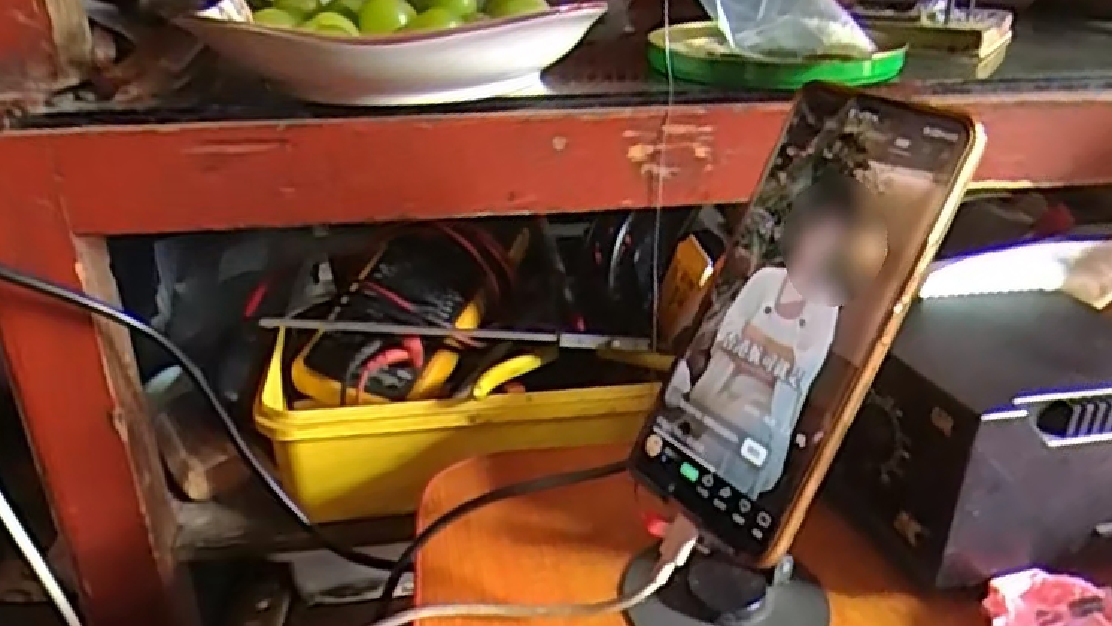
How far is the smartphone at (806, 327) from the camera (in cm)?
32.4
